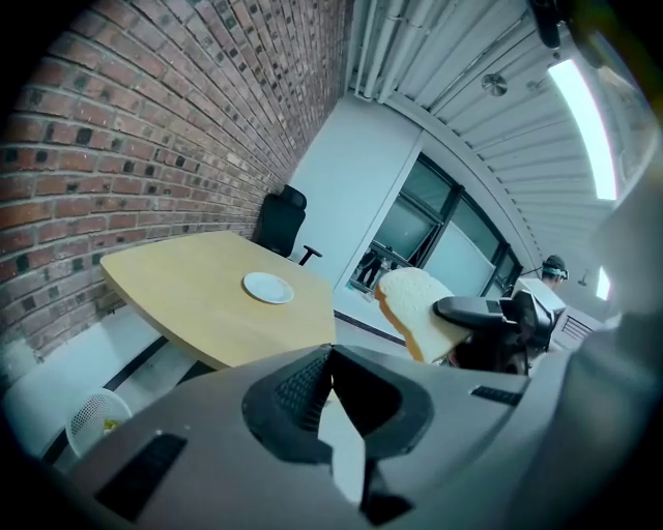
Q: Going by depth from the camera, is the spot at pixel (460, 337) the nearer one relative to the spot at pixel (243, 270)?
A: Yes
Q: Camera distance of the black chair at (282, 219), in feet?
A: 4.9
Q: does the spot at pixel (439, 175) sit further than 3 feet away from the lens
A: Yes
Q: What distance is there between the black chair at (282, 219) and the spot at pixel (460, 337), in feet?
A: 5.3
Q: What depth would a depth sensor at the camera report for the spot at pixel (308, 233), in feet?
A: 6.0
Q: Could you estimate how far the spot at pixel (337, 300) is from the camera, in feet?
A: 6.8
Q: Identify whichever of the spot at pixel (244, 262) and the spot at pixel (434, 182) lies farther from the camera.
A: spot at pixel (434, 182)
